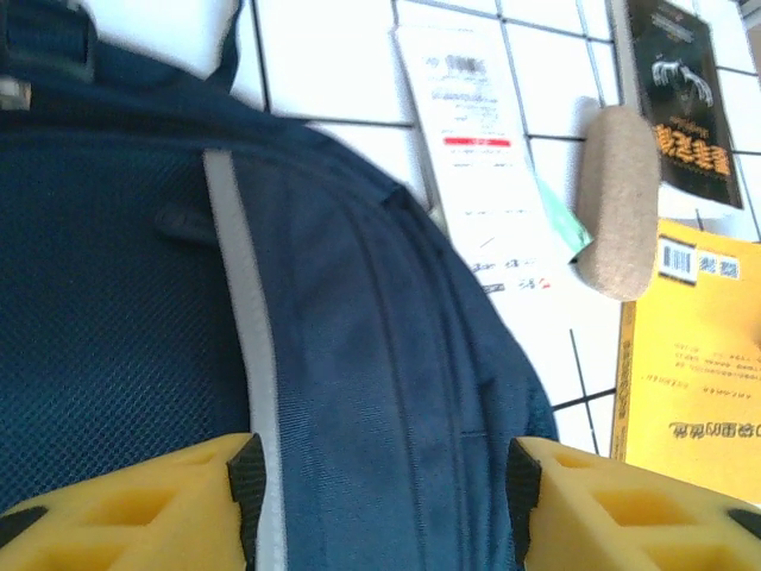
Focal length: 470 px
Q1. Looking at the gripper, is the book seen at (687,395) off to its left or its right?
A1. Right

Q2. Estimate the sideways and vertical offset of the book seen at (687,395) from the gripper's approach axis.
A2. Right: 23.4 cm, then down: 16.0 cm

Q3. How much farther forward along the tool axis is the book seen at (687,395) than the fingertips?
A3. 21.5 cm

